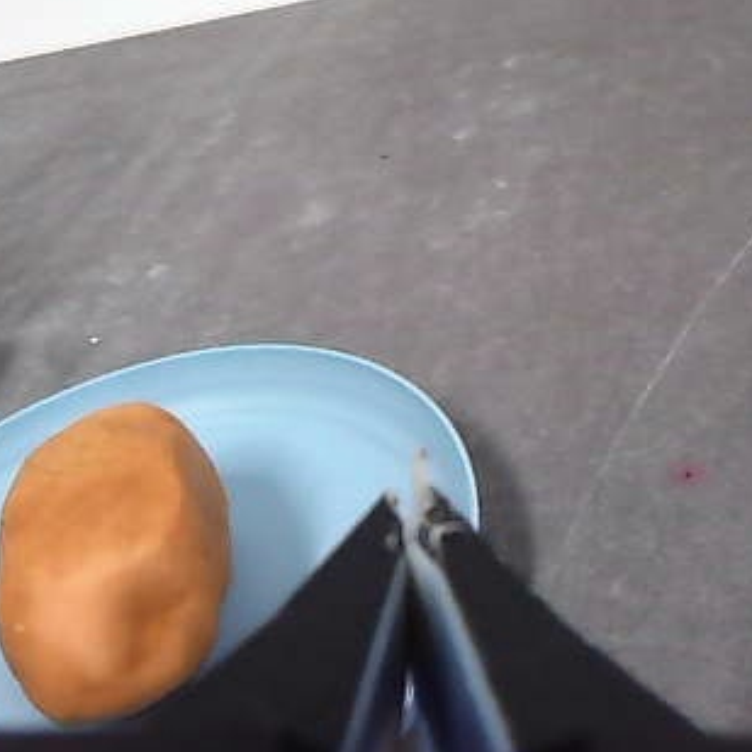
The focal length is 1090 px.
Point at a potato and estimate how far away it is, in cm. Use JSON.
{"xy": [115, 543], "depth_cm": 25.2}
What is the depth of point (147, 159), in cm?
60.1
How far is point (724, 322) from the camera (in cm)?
35.3
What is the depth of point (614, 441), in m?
0.320
